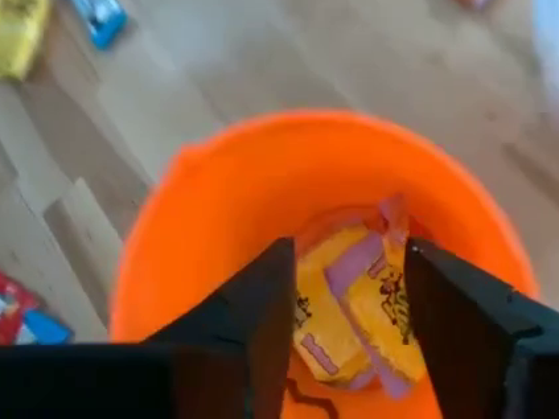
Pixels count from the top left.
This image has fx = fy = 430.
Does the round orange cup @ (242, 188) appear on the right-hand side relative to the gripper?
=> no
fingertips to the round orange cup @ (242, 188), forward component along the gripper's axis only, in centimetres?
=> 7.6
